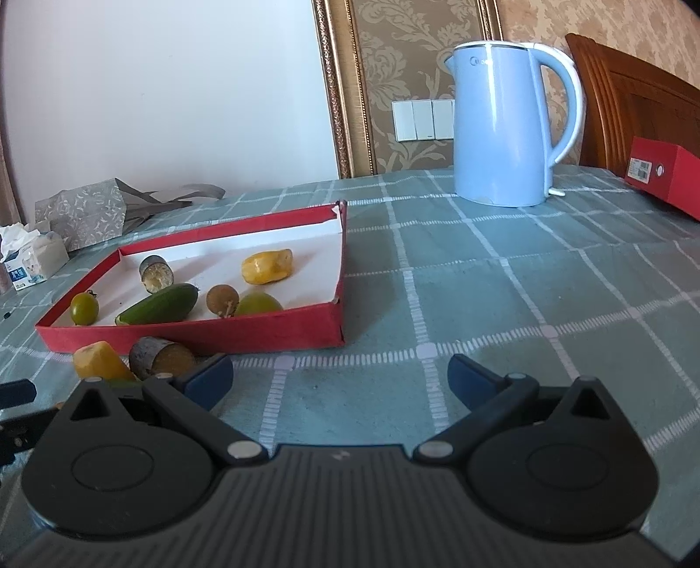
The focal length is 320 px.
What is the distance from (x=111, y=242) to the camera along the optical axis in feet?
1.726

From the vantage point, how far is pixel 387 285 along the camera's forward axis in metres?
0.269

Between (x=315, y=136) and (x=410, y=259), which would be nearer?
(x=410, y=259)

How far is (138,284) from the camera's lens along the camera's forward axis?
1.101ft

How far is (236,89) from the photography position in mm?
681

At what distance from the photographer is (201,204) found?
63.9 centimetres

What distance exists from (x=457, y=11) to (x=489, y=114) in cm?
39.6

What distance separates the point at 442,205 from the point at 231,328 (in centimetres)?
33.8

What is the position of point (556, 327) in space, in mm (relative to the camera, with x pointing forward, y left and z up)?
(188, -150, -36)

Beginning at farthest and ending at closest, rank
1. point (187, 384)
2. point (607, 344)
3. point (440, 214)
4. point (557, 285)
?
point (440, 214) > point (557, 285) > point (607, 344) > point (187, 384)

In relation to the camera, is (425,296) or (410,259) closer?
(425,296)

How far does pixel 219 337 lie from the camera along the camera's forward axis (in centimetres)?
20.1

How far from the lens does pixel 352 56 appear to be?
56.4 centimetres

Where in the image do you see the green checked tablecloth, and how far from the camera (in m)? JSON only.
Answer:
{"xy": [525, 306], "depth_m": 0.214}

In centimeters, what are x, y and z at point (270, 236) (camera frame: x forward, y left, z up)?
(36.6, 7.9, 4.6)

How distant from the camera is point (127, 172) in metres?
0.773

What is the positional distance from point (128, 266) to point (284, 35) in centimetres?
63.2

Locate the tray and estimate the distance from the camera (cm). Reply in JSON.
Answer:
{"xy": [263, 332], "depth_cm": 19.9}

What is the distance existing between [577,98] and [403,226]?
0.301m
